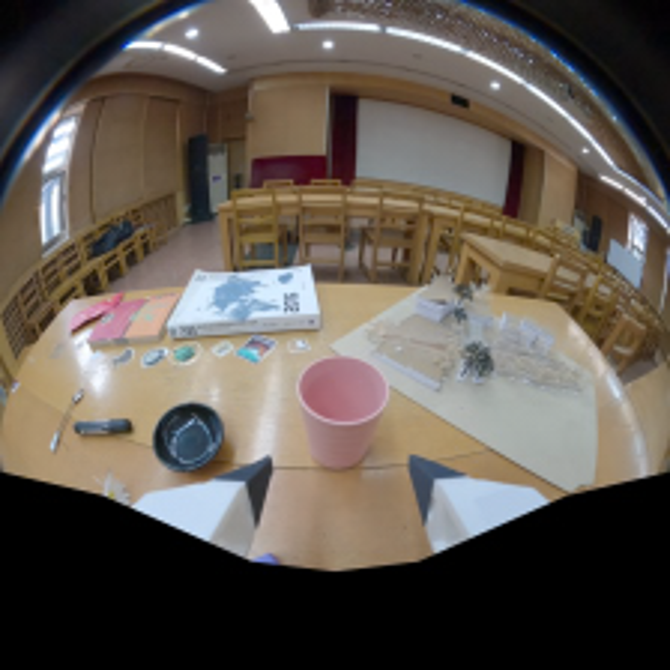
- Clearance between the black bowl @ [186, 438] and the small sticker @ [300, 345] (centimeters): 16.7
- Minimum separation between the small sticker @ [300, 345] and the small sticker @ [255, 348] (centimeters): 2.4
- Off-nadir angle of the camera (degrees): 53
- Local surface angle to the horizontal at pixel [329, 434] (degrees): 84
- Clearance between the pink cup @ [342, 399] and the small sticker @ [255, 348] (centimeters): 15.4
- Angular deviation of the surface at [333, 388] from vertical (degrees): 9
